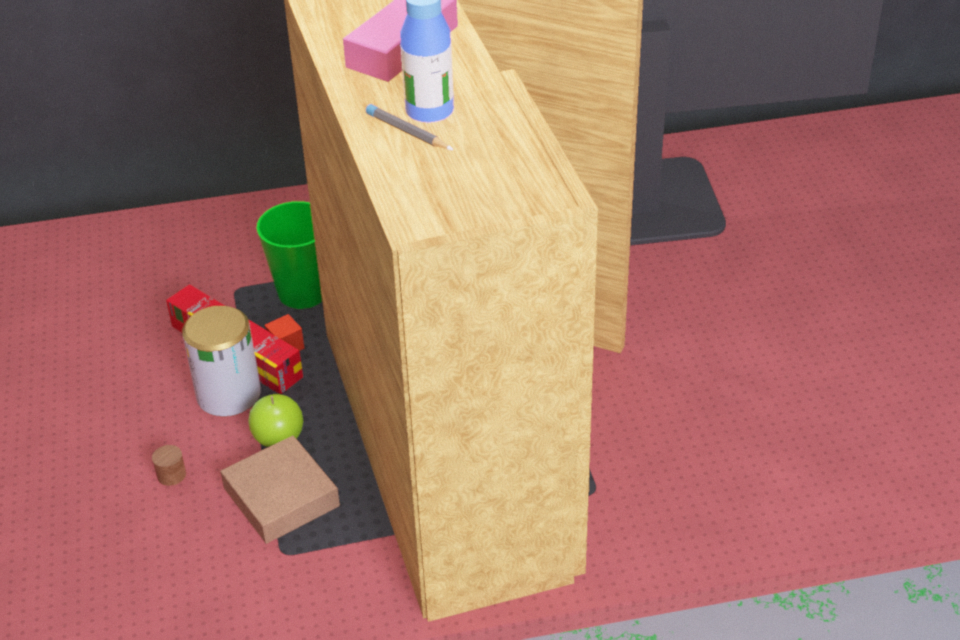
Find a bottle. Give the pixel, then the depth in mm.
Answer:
[426, 62], 1258 mm

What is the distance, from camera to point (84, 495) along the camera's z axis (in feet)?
5.30

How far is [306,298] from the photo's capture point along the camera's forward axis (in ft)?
5.98

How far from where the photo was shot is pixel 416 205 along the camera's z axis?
3.969 ft

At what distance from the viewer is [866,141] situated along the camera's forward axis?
206.8 cm

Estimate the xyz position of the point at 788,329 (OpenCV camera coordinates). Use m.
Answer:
(0.369, 0.011, 1.785)

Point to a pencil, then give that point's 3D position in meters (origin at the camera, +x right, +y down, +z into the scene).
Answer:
(405, 127), at (-0.064, -0.165, 1.280)

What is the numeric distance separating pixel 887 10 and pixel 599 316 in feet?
2.48

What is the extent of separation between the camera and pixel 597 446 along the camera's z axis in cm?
165.0

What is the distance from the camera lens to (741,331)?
5.854ft

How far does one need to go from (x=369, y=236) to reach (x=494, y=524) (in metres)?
0.32

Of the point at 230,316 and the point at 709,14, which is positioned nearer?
the point at 230,316

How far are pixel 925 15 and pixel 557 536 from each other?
112.7 centimetres

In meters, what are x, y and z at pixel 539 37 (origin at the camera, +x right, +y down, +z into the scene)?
(0.061, -0.288, 1.521)

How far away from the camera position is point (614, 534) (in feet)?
5.10

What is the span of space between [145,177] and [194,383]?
507mm

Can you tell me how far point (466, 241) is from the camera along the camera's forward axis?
46.35 inches

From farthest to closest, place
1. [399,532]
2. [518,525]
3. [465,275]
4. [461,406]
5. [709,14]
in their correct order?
[709,14] > [399,532] > [518,525] > [461,406] > [465,275]

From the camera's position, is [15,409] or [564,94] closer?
[564,94]
